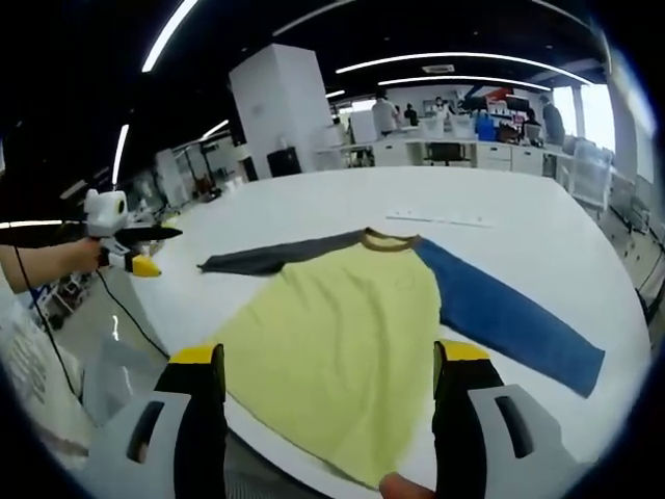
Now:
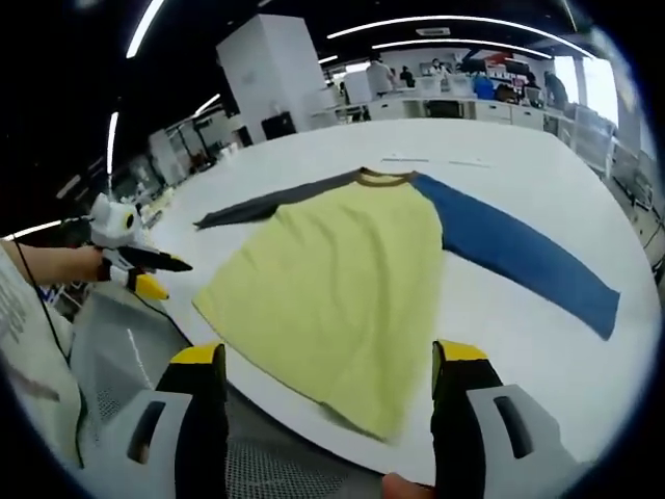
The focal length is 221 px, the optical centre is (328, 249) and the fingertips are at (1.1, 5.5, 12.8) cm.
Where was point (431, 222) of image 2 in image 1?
[431, 294]
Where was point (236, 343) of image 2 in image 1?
[241, 398]
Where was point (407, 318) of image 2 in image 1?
[405, 391]
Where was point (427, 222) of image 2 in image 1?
[427, 294]
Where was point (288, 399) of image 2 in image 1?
[291, 452]
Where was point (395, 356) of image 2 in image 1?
[392, 421]
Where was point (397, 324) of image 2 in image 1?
[395, 396]
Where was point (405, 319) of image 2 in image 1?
[403, 392]
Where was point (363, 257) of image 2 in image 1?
[365, 328]
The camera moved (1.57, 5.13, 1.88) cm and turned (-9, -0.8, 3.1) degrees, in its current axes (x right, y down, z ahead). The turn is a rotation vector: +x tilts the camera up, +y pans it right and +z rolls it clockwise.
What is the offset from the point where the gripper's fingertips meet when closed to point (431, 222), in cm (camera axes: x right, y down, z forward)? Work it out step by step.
In image 1: (431, 294)
Lens distortion: too large to triangulate
Estimated depth: about 28.1 cm
Right of the camera: about 14.4 cm
Down from the camera: about -3.7 cm
Offset = (right, down, depth) - fingertips = (14.4, -3.7, 28.1) - (1.1, 5.5, 12.8) = (13.3, -9.2, 15.3) cm
Is that point where the fingertips would close? no
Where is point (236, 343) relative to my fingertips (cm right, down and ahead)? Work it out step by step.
In image 1: (241, 398)
Lens distortion: too large to triangulate
Estimated depth: about 23.5 cm
Right of the camera: about -11.2 cm
Down from the camera: about 11.4 cm
Offset = (right, down, depth) - fingertips = (-11.2, 11.4, 23.5) - (1.1, 5.5, 12.8) = (-12.3, 5.9, 10.7) cm
Is that point where the fingertips would close? no
